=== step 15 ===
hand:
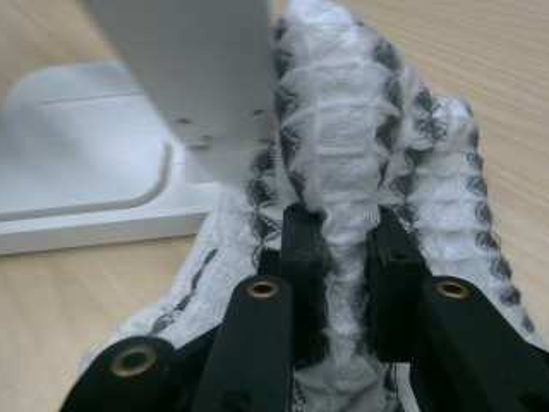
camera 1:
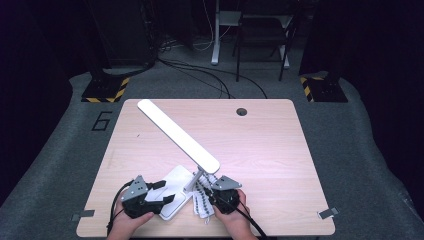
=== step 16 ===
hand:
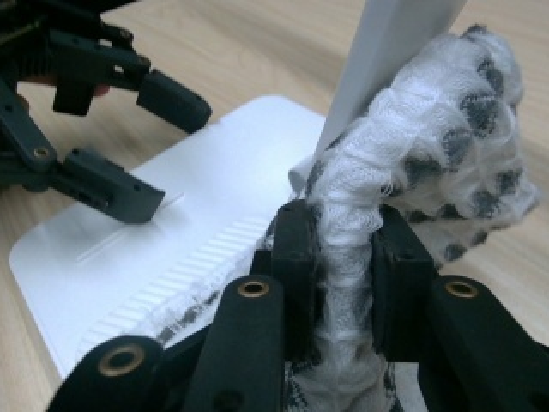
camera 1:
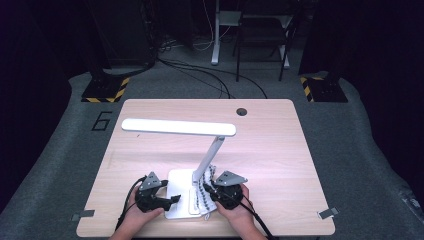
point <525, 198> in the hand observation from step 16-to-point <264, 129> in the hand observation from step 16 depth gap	14.1 cm
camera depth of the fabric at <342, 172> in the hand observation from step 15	8.5 cm
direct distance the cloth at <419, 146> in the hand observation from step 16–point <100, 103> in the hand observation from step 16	26.2 cm
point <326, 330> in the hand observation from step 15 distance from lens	8.1 cm
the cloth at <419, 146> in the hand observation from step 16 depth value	8.5 cm
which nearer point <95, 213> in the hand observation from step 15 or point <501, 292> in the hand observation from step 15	Point <501, 292> in the hand observation from step 15
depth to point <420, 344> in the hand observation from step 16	7.3 cm
